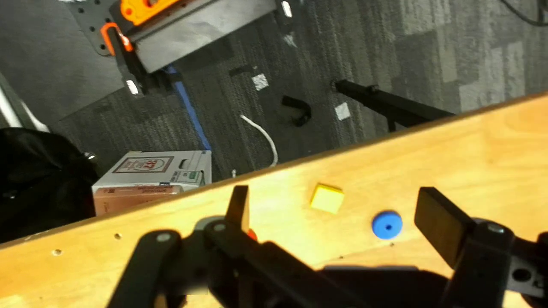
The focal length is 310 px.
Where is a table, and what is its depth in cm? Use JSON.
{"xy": [480, 162], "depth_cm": 37.1}
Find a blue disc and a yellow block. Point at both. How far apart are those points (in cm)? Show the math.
Blue disc: pixel (384, 222), depth ≈ 38.5 cm
Yellow block: pixel (327, 199), depth ≈ 36.8 cm
Difference in the image plane ≈ 7.8 cm
Depth difference = 38.5 − 36.8 = 1.7 cm
Total distance = √(difference in the image plane² + depth difference²) = √(7.8² + 1.7²) = 8.0 cm
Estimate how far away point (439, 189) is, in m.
0.38
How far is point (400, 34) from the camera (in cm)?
116.5
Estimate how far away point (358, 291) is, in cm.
8.5
